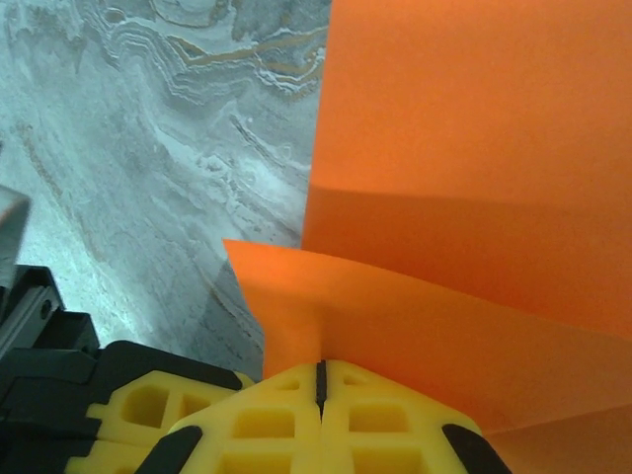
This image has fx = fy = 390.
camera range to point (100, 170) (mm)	177
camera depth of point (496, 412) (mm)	79
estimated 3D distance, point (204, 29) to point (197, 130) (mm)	31
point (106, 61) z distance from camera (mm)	161
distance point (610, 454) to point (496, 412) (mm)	19
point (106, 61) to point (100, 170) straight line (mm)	47
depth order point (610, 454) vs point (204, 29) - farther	point (204, 29)
